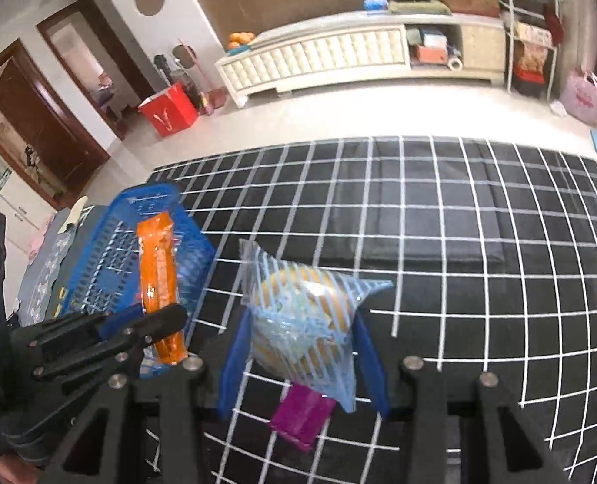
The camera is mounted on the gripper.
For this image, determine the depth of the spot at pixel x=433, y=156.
Around 353mm
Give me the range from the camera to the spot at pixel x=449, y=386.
Around 63mm
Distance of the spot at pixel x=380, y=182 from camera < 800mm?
Yes
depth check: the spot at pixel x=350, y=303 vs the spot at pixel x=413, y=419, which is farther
The spot at pixel x=350, y=303
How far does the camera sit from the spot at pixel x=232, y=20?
Around 1368mm
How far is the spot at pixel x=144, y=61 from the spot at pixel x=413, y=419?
Around 3901mm
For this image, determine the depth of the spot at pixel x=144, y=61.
Around 2398mm
